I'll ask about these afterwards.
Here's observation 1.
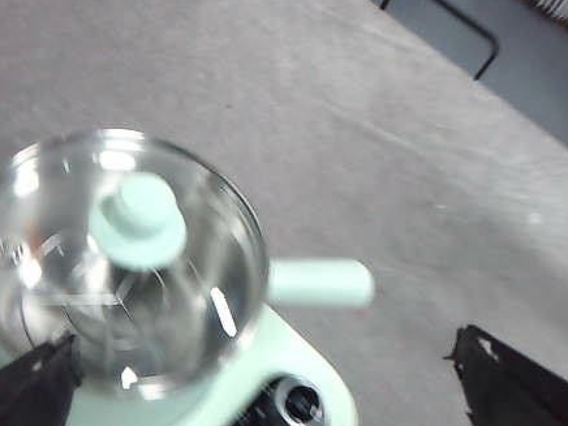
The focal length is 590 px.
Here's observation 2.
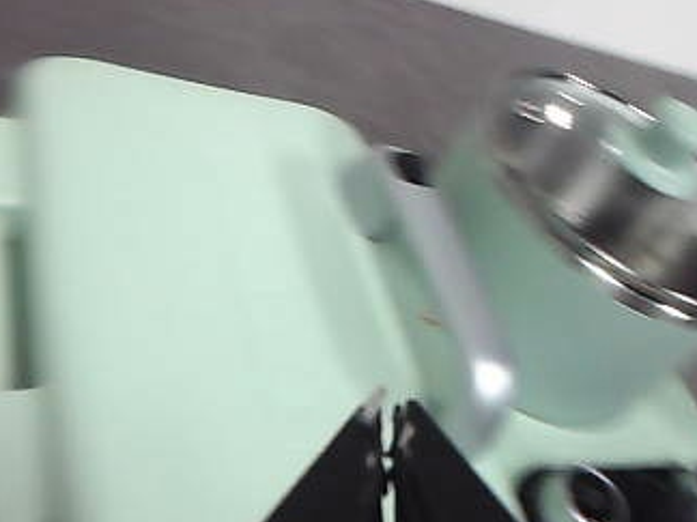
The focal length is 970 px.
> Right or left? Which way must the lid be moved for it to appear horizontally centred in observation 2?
left
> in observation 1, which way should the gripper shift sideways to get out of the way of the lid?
right
